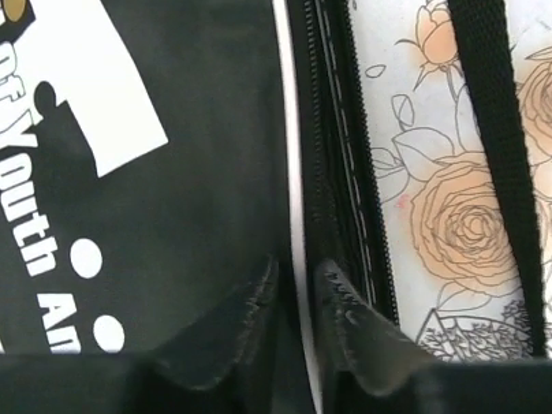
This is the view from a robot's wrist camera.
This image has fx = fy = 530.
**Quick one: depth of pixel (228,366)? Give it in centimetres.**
7.4 centimetres.

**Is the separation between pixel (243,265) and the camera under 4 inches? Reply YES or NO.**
NO.

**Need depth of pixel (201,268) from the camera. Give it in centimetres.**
15.8 centimetres.

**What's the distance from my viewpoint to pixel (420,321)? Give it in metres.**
0.161 metres.

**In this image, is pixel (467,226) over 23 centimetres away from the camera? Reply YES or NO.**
NO.

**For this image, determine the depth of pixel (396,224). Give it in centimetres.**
16.0 centimetres.

